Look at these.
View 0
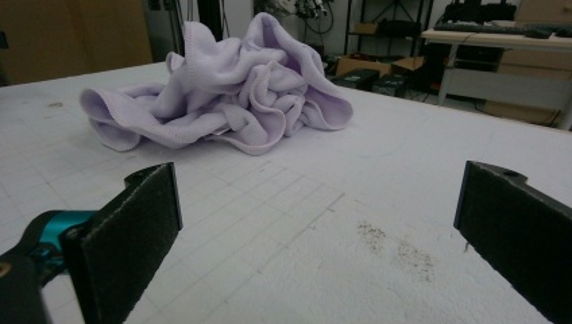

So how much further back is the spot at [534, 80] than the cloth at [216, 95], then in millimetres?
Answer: About 1179 millimetres.
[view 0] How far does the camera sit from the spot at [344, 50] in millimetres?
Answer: The camera is 3105 millimetres from the spot at [344, 50].
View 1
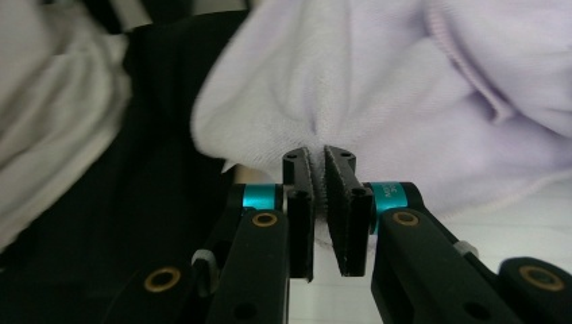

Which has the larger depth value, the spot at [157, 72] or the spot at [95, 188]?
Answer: My answer is the spot at [157, 72].
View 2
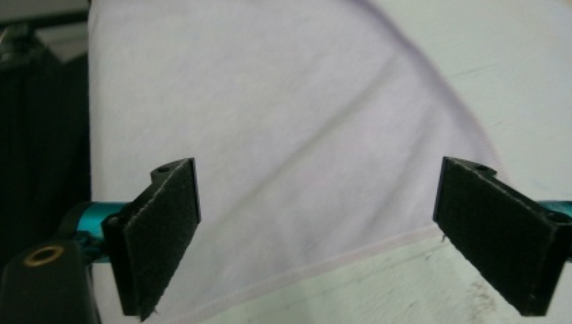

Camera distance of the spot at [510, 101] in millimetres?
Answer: Depth: 258 millimetres.
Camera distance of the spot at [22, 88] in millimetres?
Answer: Close to 371 millimetres.
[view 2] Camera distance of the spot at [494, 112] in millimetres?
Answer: It's roughly 252 millimetres from the lens.
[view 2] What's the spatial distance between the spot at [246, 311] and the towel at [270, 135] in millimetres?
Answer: About 126 millimetres, straight-line.
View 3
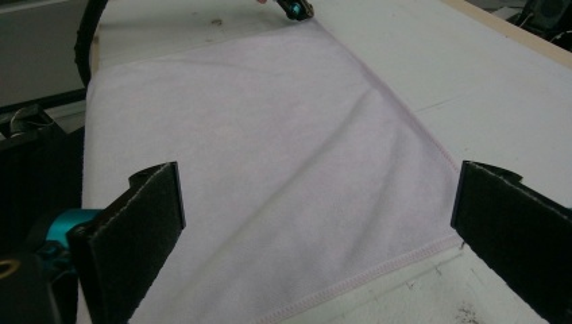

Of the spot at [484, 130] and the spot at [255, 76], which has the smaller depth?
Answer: The spot at [484, 130], I think.
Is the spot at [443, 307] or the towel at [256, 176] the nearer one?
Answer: I'd say the spot at [443, 307].
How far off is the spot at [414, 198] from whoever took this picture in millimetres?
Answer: I'd estimate 230 millimetres.
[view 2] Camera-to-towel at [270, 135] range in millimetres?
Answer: The towel at [270, 135] sits about 234 millimetres away.
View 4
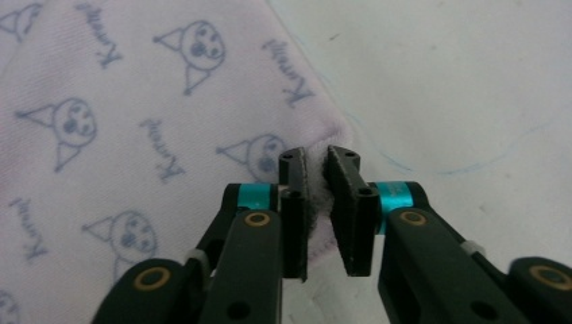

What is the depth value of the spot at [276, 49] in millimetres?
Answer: I'd estimate 121 millimetres.
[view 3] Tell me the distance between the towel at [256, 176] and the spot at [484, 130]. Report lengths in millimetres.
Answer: Close to 217 millimetres.
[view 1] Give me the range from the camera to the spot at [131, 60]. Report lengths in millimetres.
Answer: 365 millimetres.
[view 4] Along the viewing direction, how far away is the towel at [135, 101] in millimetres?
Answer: Somewhere near 122 millimetres.
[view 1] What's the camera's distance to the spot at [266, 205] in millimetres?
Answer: 85 millimetres, roughly.
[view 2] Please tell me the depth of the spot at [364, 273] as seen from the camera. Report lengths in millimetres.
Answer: I'd say 185 millimetres.
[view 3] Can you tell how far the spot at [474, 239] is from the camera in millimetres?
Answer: Maybe 85 millimetres.
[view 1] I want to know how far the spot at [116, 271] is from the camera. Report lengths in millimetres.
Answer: I'd say 278 millimetres.
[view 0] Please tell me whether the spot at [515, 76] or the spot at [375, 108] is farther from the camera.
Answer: The spot at [515, 76].
